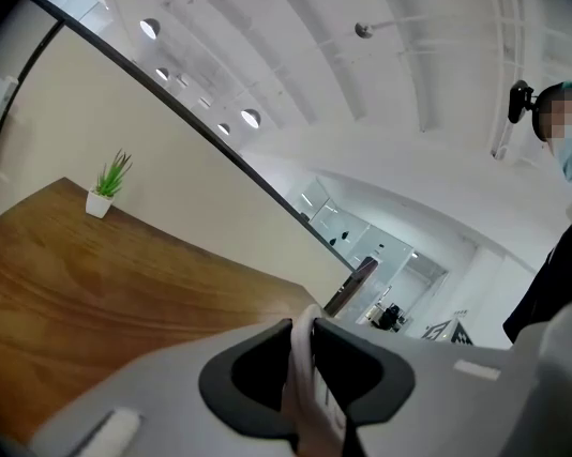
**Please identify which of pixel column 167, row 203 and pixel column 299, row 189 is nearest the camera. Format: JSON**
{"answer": "pixel column 167, row 203"}

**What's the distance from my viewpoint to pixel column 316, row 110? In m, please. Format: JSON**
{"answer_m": 3.60}

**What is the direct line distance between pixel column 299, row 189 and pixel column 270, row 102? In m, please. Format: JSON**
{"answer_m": 2.88}

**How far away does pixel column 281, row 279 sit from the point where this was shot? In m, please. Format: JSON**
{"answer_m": 0.71}

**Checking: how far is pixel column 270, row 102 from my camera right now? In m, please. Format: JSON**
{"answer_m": 4.13}

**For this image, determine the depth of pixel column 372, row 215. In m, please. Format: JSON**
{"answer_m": 3.77}

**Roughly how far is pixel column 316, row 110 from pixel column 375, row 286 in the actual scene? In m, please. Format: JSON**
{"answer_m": 4.51}

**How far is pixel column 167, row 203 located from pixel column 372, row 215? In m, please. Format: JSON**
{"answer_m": 4.22}

